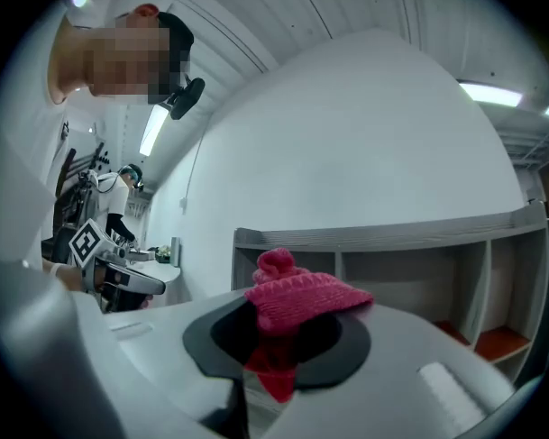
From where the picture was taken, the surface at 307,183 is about 0.47 m away.
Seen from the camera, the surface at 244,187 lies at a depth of 0.67 m.
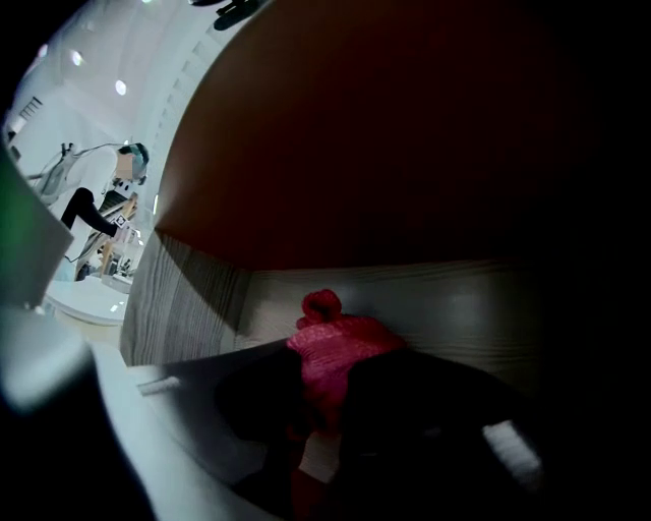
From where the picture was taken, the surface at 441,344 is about 0.08 m away.
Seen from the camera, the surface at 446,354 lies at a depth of 0.07 m.
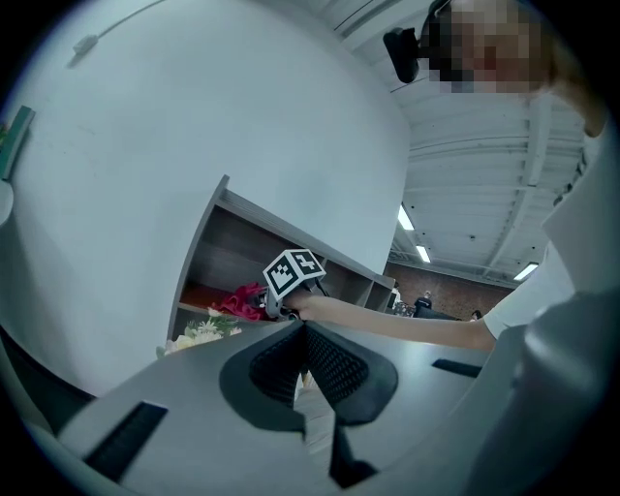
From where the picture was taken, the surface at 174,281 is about 0.30 m away.
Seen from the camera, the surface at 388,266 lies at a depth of 5.64 m.
